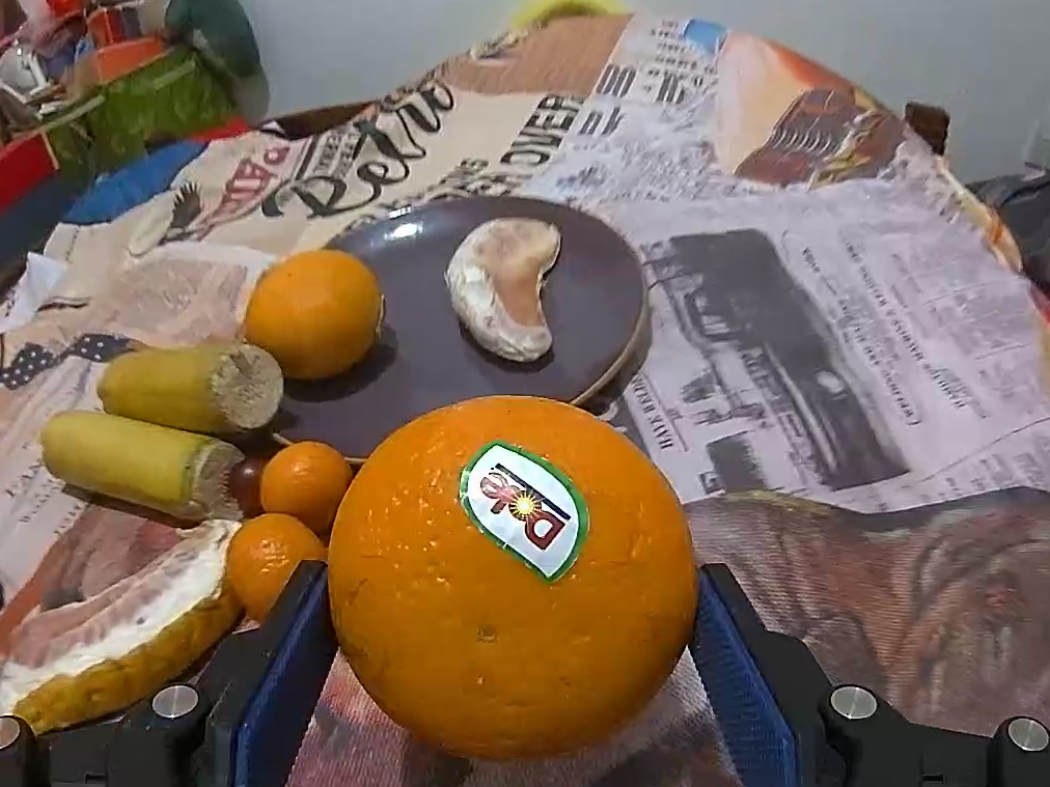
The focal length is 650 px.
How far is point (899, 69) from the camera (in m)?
1.15
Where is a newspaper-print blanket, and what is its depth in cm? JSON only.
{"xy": [876, 425], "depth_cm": 23.6}
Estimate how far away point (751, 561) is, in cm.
19.1
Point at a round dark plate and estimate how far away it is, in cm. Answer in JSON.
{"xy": [425, 364], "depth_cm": 28.4}
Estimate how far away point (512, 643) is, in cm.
8.9
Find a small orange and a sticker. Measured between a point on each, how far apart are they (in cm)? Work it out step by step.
Small orange: pixel (316, 308), depth ≈ 26.2 cm
Sticker: pixel (513, 490), depth ≈ 9.1 cm
Difference in the image plane ≈ 10.0 cm
Depth difference = 26.2 − 9.1 = 17.1 cm
Straight-line distance = √(difference in the image plane² + depth difference²) = √(10.0² + 17.1²) = 19.8 cm
